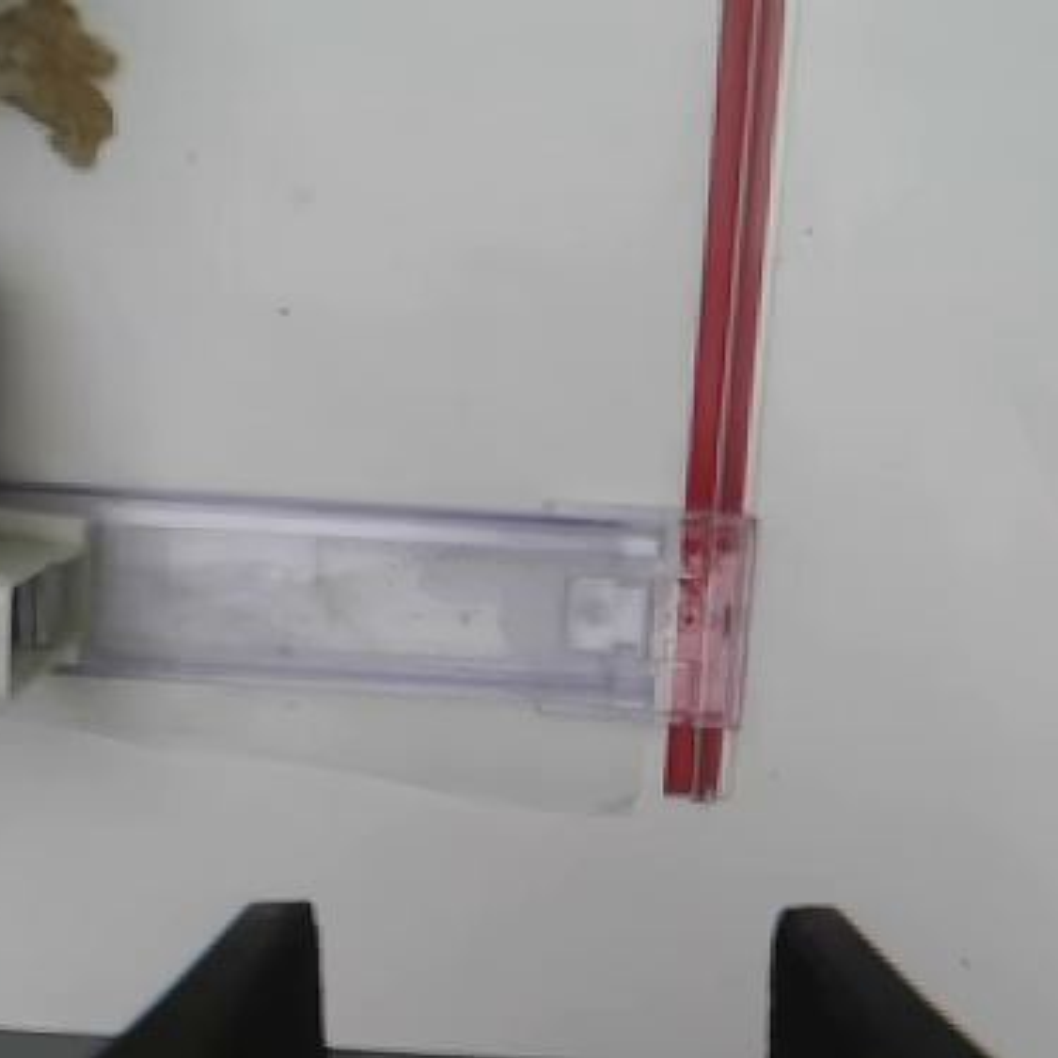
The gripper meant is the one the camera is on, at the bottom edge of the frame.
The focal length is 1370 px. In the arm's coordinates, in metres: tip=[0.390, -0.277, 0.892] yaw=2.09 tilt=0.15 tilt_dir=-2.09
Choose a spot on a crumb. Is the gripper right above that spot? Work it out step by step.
Crumb: pixel (29, 57)
Going straight down, the gripper lands at: (596, 636)
Gap right in the picture ≈ -0.092 m
Gap up in the picture ≈ 0.095 m
Picture right, in the arm's axes = (cos(yaw), sin(yaw)) = (cos(2.09), sin(2.09)) = (-0.496, 0.868)
Picture up, in the arm's axes = (-sin(yaw), cos(yaw)) = (-0.868, -0.496)
Move = gap right · picture right + gap up · picture up = -0.092 · (-0.496, 0.868) + 0.095 · (-0.868, -0.496) = (-0.037, -0.127) m
Target = tip + move = (0.390, -0.277) + (-0.037, -0.127) = (0.353, -0.404) m
Distance to move = √((-0.037)² + (-0.127)²) = 0.132 m
Lined up (within 0.02 m)? 0.132 ≥ 0.02, so no
